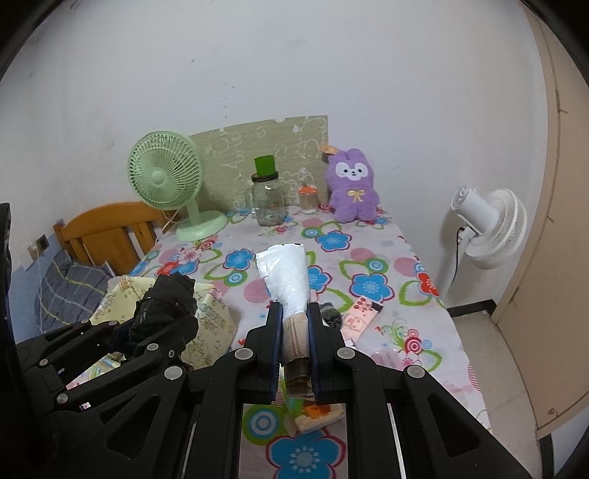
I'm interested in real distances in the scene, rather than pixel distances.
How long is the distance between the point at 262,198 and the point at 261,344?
0.524 metres

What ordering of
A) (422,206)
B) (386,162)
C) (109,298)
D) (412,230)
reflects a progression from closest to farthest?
(109,298) → (386,162) → (422,206) → (412,230)

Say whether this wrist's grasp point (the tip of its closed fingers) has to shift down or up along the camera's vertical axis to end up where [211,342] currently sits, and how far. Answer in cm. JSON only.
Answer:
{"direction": "down", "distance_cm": 7.7}

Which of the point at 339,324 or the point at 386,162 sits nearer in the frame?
the point at 339,324

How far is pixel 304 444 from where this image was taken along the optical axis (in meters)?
0.182

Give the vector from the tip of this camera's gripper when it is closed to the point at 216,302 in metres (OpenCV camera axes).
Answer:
(-0.099, 0.028, 0.146)

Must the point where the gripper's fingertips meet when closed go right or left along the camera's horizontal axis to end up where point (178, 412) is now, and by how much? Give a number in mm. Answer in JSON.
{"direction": "left", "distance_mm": 36}

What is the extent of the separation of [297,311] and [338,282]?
302 mm

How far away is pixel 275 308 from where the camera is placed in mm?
111

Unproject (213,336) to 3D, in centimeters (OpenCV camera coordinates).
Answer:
(-10.0, 10.7, 26.2)

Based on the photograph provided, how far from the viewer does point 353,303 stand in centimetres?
35.6

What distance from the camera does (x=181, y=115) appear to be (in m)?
0.565

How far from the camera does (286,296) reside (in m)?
0.121

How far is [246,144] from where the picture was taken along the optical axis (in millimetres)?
628

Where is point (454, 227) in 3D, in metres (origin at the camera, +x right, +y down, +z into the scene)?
(0.647, -0.100, 0.733)

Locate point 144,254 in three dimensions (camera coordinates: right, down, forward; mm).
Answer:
(-640, 11, 834)

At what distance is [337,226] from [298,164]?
0.240 metres

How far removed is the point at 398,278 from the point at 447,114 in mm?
599

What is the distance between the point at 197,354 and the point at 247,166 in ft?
1.932

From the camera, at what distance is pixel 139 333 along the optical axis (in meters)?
0.108

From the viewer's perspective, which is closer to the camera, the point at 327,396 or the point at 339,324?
the point at 327,396

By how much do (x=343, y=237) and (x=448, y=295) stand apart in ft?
2.826

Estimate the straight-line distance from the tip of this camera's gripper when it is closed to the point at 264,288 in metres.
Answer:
0.287

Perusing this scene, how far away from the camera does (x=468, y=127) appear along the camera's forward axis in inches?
20.32

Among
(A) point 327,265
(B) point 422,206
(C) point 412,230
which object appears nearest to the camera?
(A) point 327,265

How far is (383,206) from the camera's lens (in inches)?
28.16

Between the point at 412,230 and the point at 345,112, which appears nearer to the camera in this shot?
the point at 345,112
